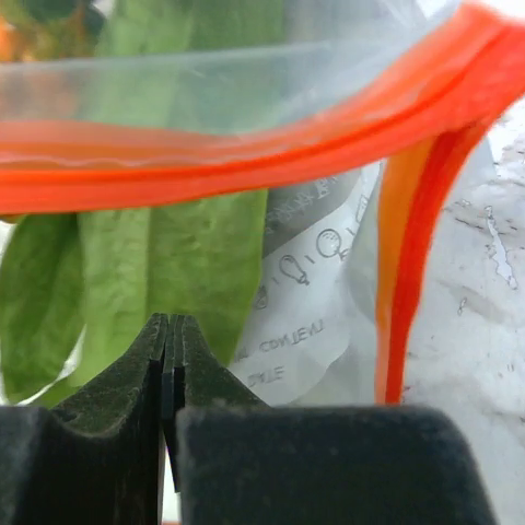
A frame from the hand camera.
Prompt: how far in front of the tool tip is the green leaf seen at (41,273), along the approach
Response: 3.7cm

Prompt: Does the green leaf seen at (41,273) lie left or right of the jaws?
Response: left

